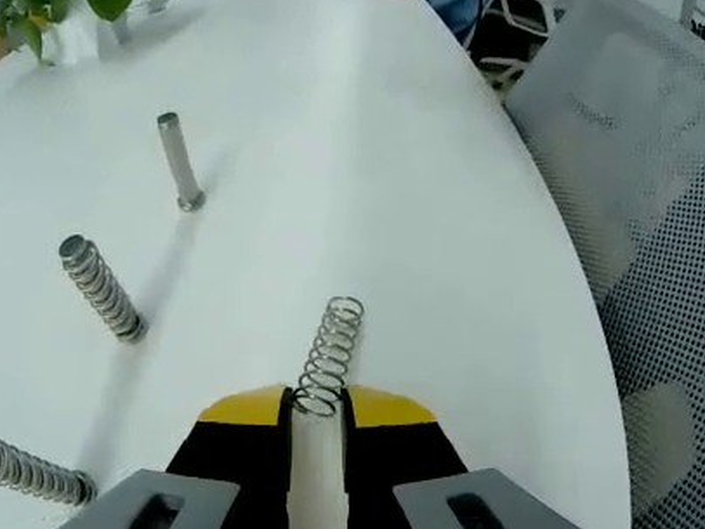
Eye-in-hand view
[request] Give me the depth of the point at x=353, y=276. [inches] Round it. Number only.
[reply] 7
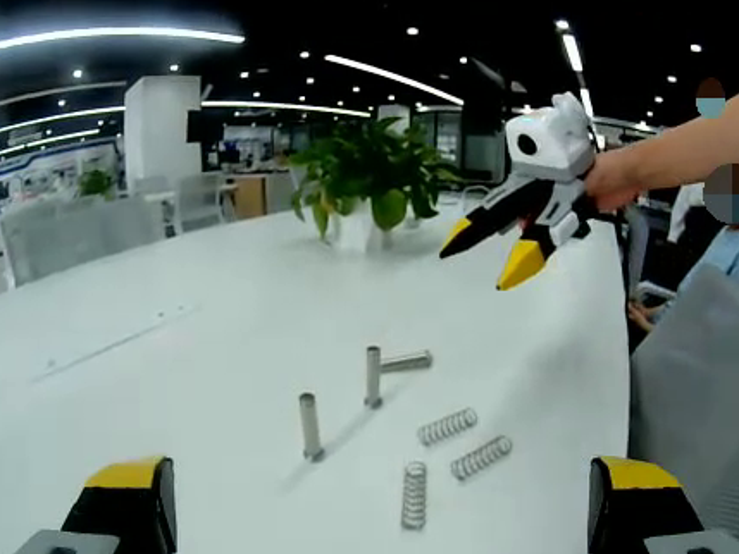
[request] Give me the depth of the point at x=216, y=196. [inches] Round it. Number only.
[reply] 120
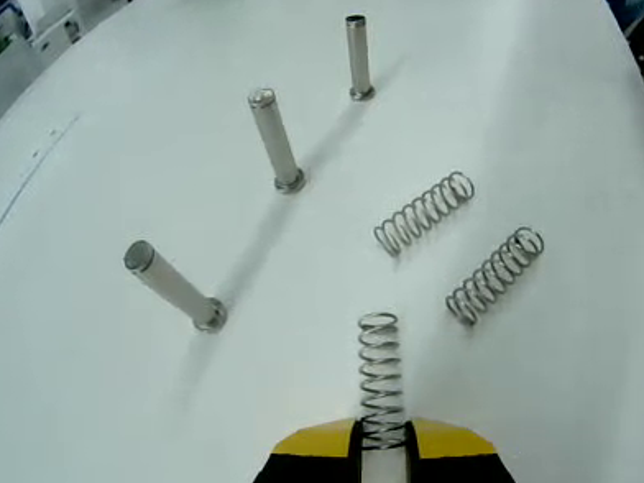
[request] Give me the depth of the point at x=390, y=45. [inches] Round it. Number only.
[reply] 10
